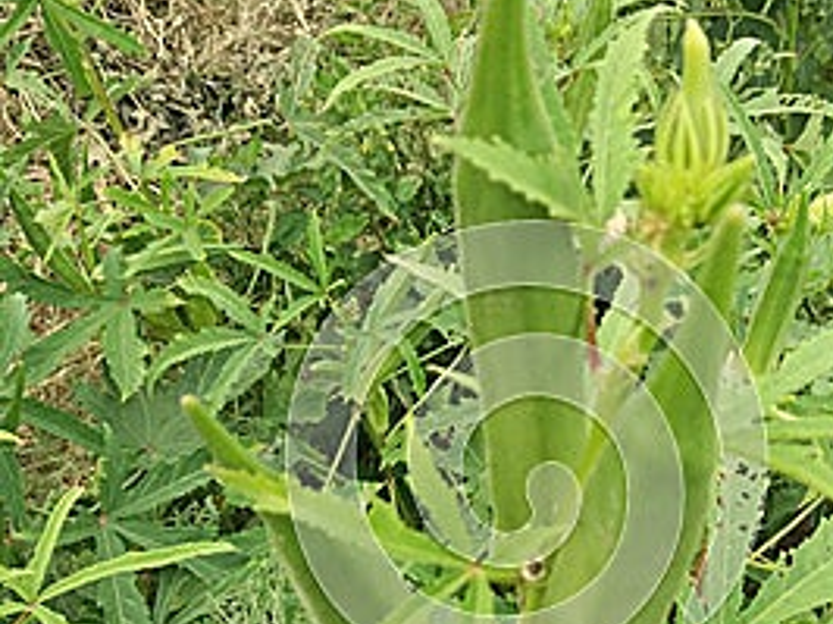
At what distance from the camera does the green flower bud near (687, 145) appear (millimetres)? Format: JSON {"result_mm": 516}
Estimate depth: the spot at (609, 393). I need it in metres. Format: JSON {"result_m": 0.549}
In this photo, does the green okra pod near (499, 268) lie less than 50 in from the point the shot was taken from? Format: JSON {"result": true}
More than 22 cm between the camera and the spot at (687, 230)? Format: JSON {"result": true}
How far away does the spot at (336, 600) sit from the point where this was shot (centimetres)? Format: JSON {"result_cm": 57.5}
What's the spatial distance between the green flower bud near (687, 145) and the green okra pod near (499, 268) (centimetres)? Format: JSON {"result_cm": 5.8}
